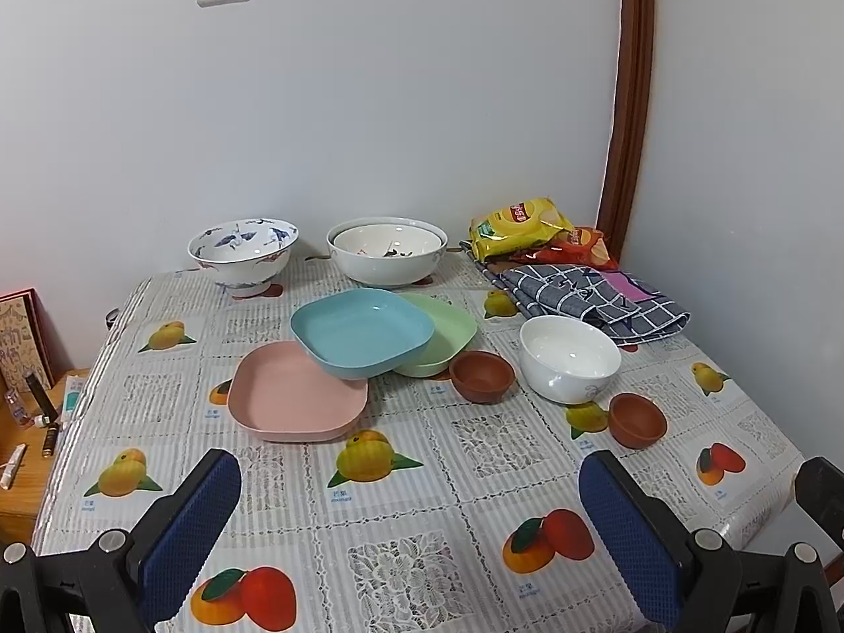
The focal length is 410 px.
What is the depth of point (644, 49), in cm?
60.0
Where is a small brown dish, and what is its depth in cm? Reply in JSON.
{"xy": [482, 377], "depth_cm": 45.8}
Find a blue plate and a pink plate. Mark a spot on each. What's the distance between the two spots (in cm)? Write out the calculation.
Blue plate: pixel (357, 332), depth ≈ 47.2 cm
Pink plate: pixel (283, 398), depth ≈ 42.0 cm
Difference across the image ≈ 10.2 cm
Depth difference = 47.2 − 42.0 = 5.2 cm
Distance = √(difference across the image² + depth difference²) = √(10.2² + 5.2²) = 11.4 cm
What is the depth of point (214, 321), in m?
0.538
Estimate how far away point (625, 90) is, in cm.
67.3
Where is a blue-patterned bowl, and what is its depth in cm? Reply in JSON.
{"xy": [235, 240], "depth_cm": 65.3}
